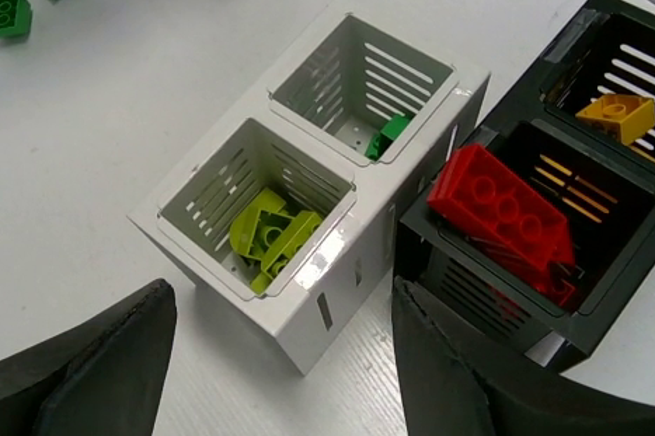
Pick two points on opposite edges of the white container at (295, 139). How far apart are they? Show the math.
Real span ≈ 18.2 cm
Edges: (219, 293), (429, 44)
Apparent span = √((429 − 219)² + (293 − 44)²) = 326 px
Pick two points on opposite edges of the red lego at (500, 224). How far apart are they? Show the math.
Real span ≈ 3.8 cm
Edges: (481, 248), (532, 188)
Apparent span = √((532 − 481)² + (248 − 188)²) = 79 px
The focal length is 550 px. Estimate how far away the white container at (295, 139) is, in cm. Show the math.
Depth = focal length × real span ÷ apparent span = 550 × 18.2 ÷ 326 = 30.7 cm
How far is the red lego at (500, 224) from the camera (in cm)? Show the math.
Depth = focal length × real span ÷ apparent span = 550 × 3.8 ÷ 79 = 26.5 cm
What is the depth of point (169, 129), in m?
0.473
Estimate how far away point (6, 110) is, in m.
0.505
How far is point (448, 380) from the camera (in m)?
0.096
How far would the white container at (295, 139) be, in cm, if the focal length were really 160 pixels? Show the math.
Depth = focal length × real span ÷ apparent span = 160 × 18.2 ÷ 326 = 8.9 cm
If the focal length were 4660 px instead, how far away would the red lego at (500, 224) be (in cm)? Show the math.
Depth = focal length × real span ÷ apparent span = 4660 × 3.8 ÷ 79 = 224.2 cm
